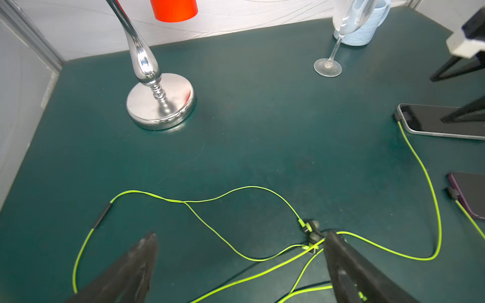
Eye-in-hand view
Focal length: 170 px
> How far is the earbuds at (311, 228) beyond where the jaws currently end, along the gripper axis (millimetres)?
104 mm
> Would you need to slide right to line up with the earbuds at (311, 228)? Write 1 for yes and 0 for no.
1
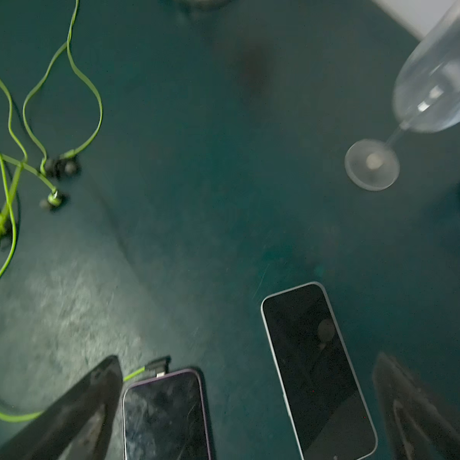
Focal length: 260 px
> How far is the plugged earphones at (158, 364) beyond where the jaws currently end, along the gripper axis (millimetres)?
105 mm
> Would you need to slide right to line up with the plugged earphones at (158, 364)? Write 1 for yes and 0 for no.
0
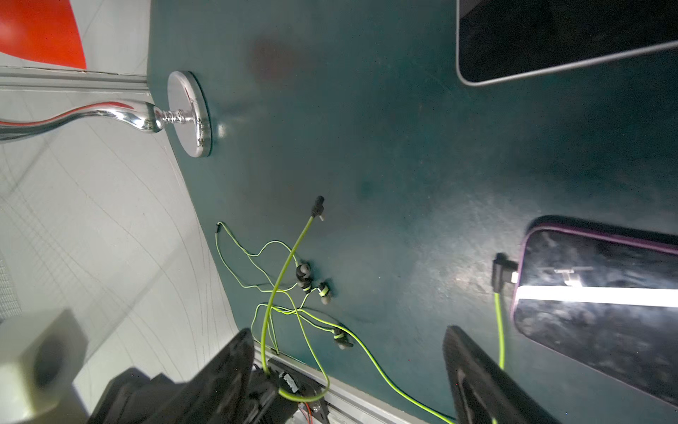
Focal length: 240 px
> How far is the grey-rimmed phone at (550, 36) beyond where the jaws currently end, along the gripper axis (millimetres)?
75 mm
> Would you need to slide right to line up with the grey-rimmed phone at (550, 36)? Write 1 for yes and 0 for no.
1
